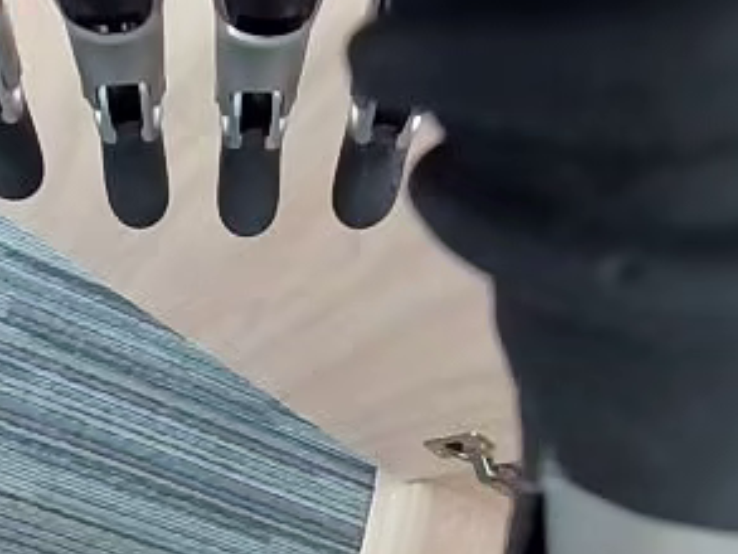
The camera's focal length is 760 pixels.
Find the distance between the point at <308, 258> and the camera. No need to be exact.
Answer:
0.46 m
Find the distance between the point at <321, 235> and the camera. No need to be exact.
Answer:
0.44 m
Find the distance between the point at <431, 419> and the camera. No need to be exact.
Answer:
0.57 m
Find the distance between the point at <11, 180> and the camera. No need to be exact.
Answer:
0.16 m
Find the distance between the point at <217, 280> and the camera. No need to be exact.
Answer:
0.52 m
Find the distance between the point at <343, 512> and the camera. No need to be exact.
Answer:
0.70 m
